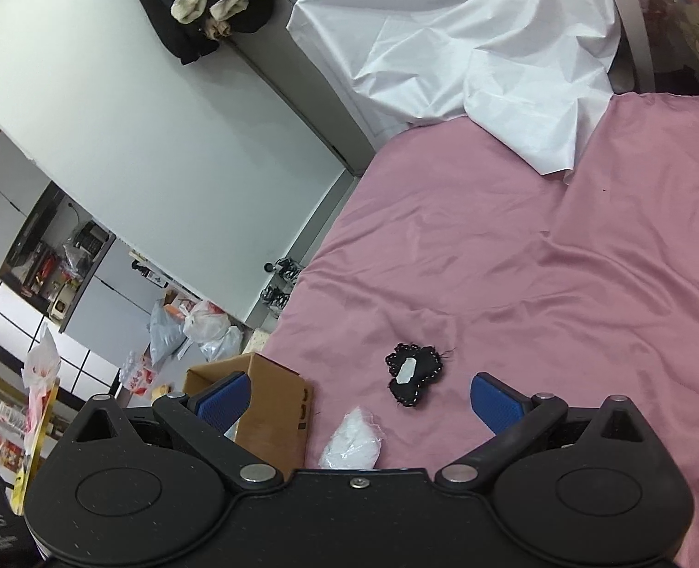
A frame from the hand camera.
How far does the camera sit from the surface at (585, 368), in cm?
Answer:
19.9
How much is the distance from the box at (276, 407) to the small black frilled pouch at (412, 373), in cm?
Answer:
14.5
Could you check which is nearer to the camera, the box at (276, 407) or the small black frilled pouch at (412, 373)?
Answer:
small black frilled pouch
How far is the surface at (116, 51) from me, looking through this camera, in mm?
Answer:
890
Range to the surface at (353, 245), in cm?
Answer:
49.6
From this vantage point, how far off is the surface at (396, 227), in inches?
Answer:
17.8
